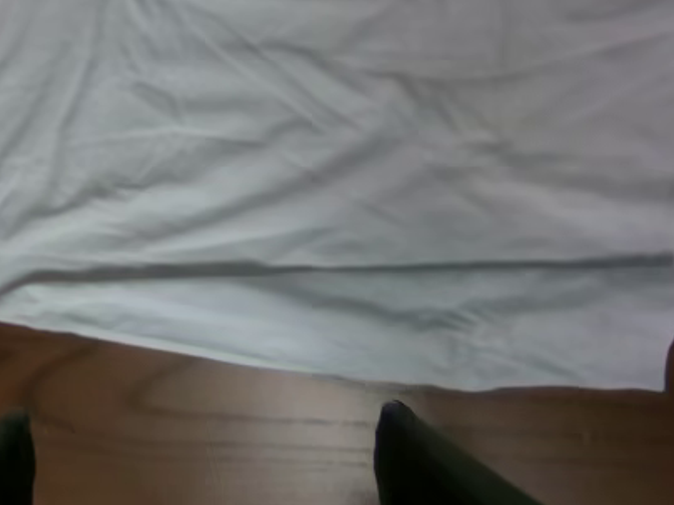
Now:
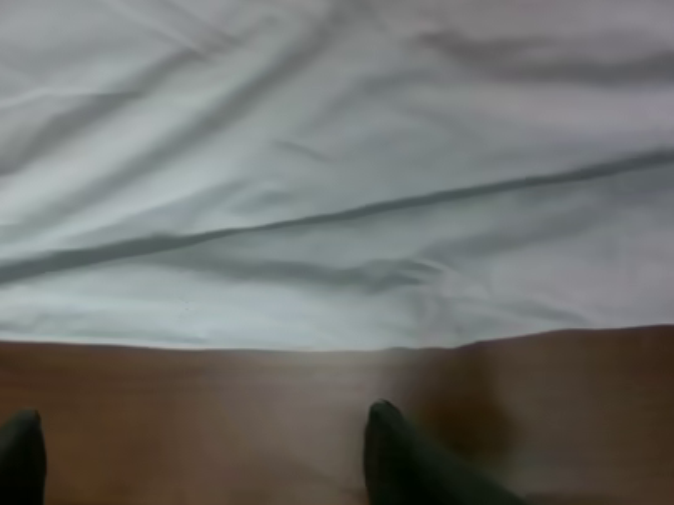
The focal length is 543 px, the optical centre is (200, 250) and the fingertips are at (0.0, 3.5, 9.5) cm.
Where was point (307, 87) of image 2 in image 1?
[392, 165]
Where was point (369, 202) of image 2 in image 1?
[422, 261]
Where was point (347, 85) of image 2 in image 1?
[421, 168]
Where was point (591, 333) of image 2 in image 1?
[582, 391]
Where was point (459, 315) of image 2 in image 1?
[483, 362]
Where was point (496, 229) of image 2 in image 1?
[521, 296]
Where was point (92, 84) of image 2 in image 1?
[220, 130]
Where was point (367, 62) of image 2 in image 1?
[439, 153]
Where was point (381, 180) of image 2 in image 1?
[433, 245]
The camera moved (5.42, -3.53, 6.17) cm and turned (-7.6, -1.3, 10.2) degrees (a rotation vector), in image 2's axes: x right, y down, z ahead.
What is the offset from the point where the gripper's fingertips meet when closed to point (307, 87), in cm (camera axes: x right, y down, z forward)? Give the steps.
In image 1: (392, 165)
Lens distortion: small
With the camera's turn undone = (392, 165) rotated by (7.6, 1.3, -10.2) degrees = (387, 53)
Disparity in x = 387 − 307 = 80 px
Pixels from centre = 387 − 200 = 187 px
Depth = (focal length × move right − pixels from centre × move ahead) ÷ disparity = (543 × 5.42 − 187 × 6.17) ÷ 80 = (2943.06 − 1153.79) ÷ 80 = 1789.27 ÷ 80 = 22.4 cm
Right of the camera = (x − centre x) × depth ÷ focal length = (307 − 200) × 22.4 ÷ 543 = 4.4 cm
Down from the camera = (y − centre y) × depth ÷ focal length = (87 − 250) × 22.4 ÷ 543 = -6.7 cm
From the fingertips = (right, down, depth) − fingertips = (4.4, -6.7, 22.4) − (0.0, 3.5, 9.5) = (4.4, -10.2, 12.9) cm
If I closed now, would that point be between the fingertips? no
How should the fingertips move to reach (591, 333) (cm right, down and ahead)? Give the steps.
In image 1: (582, 391)
Lens distortion: small
With the camera's turn undone = (582, 391) rotated by (7.6, 1.3, -10.2) degrees = (607, 248)
Disparity in y = 248 − 333 = -85 px
Pixels from centre = 248 − 250 = -2 px
Depth = (focal length × move down − pixels from centre × move ahead) ÷ disparity = (543 × (-3.53) − (-2) × 6.17) ÷ (-85) = (-1916.79 − (-12.34)) ÷ (-85) = -1904.45 ÷ (-85) = 22.4 cm
Right of the camera ≈ 16.3 cm
Down from the camera ≈ 3.5 cm
From the fingertips = (right, down, depth) − fingertips = (16.3, 3.5, 22.4) − (0.0, 3.5, 9.5) = (16.3, 0.0, 12.9) cm
If I closed now, would that point be between the fingertips? no
